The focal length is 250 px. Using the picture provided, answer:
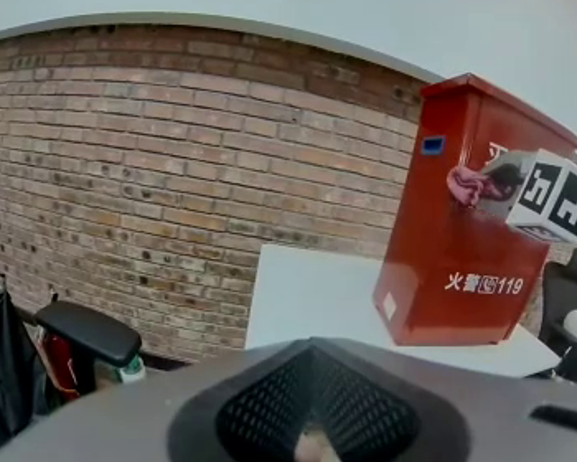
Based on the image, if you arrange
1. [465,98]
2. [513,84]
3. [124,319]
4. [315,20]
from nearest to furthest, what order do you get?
1. [465,98]
2. [315,20]
3. [513,84]
4. [124,319]

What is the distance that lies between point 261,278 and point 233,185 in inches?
14.10

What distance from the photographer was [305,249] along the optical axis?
0.918 m

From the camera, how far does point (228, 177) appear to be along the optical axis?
844 mm

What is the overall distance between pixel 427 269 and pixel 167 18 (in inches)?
38.93

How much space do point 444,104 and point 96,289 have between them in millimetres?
1401

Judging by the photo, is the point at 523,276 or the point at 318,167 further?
the point at 318,167

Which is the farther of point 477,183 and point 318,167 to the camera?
point 318,167

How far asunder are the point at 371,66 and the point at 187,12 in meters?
0.622

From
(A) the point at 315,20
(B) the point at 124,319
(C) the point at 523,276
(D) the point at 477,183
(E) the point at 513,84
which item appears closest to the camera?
(D) the point at 477,183

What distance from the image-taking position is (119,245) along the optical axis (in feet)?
2.980

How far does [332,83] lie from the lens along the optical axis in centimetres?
75.3

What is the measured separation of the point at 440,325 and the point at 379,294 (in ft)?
0.560

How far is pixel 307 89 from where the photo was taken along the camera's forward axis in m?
0.760

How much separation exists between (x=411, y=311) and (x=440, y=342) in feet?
0.437

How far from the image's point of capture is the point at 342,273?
2.572 ft

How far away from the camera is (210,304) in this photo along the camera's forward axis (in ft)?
3.272

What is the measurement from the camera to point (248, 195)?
0.865m

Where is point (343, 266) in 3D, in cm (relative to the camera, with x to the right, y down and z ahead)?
(18.7, 12.3, 83.4)

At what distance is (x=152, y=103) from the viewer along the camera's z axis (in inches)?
29.78

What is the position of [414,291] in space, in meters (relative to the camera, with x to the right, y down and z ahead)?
(0.237, 0.117, 0.433)

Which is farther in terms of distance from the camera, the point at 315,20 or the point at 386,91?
the point at 386,91

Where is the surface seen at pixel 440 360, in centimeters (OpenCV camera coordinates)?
(30.9, 27.3, 43.2)
